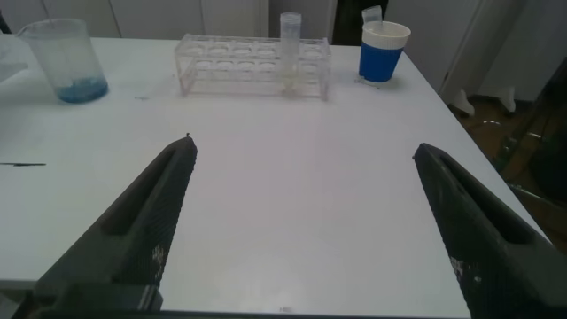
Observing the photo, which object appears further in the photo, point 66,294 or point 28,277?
point 28,277

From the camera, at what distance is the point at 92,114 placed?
42.6 cm

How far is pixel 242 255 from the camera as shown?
0.267 meters

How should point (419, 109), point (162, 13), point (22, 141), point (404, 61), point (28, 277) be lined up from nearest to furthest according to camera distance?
point (28, 277) < point (22, 141) < point (419, 109) < point (404, 61) < point (162, 13)

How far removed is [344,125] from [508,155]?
966mm

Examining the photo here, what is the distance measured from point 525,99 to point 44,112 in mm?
2364

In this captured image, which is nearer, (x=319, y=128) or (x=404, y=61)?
(x=319, y=128)

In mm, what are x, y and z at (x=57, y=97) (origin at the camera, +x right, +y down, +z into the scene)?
(-360, -104, 457)

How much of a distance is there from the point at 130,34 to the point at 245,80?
1174 mm

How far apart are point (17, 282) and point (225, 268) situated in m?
0.176

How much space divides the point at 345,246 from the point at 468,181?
19.7 centimetres

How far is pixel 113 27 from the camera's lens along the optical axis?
4.323 ft

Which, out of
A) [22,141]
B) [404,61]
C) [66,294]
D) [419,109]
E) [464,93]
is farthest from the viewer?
[464,93]

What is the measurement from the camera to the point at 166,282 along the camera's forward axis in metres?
0.246

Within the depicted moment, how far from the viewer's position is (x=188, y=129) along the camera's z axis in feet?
1.319

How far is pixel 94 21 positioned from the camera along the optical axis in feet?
4.194

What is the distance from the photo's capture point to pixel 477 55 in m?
1.565

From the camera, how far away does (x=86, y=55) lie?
424 millimetres

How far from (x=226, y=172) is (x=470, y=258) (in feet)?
0.949

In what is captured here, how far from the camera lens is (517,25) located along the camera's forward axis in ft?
5.126

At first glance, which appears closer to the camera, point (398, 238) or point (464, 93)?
point (398, 238)

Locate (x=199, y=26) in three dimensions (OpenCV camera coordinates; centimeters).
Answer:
(-37.4, -62.6, 131.4)

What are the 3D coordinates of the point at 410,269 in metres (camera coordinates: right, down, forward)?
(0.118, 0.098, 0.260)
